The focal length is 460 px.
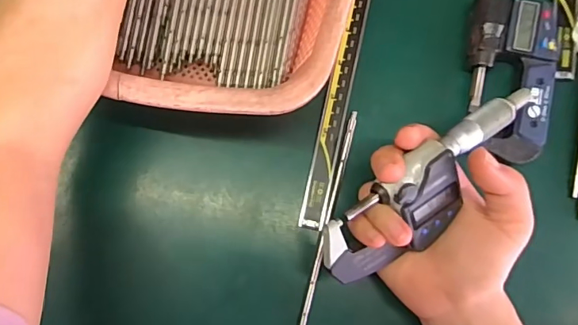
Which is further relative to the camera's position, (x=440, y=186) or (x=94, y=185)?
(x=94, y=185)

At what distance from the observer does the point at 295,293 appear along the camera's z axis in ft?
1.070

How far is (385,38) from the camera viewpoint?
37.4 cm

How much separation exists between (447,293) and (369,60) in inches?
7.00

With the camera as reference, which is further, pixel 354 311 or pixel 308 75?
pixel 354 311

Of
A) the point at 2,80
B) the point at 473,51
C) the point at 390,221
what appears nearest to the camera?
the point at 2,80

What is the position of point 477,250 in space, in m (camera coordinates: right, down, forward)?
(0.106, 0.052, 0.287)

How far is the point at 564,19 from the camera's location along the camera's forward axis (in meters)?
0.373

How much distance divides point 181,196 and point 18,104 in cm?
14.4

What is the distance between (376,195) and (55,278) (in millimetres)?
236

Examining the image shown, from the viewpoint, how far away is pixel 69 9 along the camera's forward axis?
223mm

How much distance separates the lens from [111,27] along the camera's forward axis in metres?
0.254

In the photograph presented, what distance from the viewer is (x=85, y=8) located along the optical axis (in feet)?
0.757

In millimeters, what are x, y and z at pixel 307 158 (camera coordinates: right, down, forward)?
(11, -3, 342)

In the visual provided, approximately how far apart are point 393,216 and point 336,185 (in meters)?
0.066

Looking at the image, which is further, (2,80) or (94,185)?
(94,185)

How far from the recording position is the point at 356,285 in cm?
33.4

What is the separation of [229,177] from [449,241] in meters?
0.150

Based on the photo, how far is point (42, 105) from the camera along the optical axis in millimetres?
216

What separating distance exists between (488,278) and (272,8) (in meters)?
0.225

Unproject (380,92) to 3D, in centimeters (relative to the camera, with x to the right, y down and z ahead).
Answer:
(6.5, -5.1, 36.6)

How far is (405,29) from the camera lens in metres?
0.375

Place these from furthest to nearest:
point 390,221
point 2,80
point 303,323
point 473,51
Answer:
point 473,51
point 303,323
point 390,221
point 2,80
